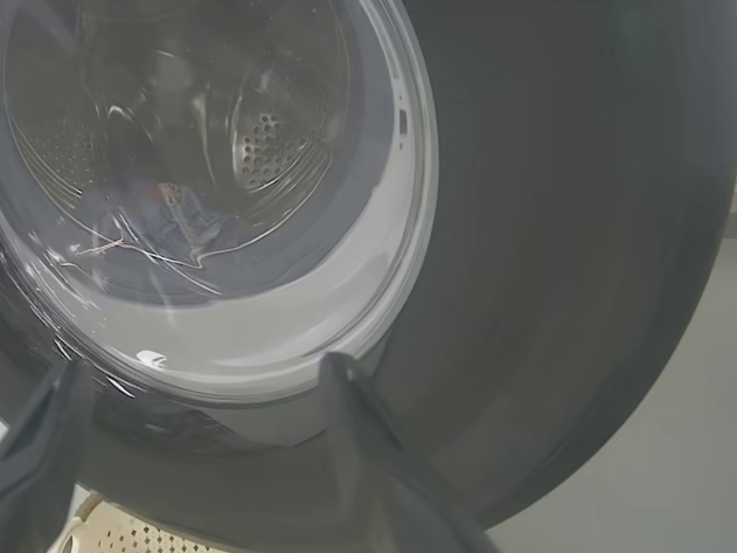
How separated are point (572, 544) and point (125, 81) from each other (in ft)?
2.161

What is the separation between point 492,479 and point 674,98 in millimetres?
176

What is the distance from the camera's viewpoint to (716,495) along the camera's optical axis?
0.796 m

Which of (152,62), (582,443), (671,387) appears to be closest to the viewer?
(582,443)

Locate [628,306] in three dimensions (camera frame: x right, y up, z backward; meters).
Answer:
(0.091, -0.011, -0.233)

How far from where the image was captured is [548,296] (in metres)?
0.248

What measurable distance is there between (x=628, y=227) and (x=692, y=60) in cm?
5.6

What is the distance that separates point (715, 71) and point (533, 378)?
0.424 ft

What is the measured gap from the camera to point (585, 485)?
30.30 inches

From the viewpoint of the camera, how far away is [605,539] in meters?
0.703

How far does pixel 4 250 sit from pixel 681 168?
1.270 feet

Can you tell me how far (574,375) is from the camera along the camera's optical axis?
0.253 meters

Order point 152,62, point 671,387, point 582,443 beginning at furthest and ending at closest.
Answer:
1. point 671,387
2. point 152,62
3. point 582,443

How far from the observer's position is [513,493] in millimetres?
286

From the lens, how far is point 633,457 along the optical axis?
0.837m

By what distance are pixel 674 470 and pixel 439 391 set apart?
0.667 metres

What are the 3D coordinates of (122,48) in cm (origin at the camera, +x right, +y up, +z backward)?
(-17.1, 16.2, -36.9)

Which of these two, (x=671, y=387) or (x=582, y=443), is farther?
(x=671, y=387)

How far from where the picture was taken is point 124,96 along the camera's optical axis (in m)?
0.385

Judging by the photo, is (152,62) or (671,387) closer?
(152,62)

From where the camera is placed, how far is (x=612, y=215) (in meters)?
0.224

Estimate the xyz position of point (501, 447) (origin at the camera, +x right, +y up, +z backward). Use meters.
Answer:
(0.058, -0.077, -0.279)
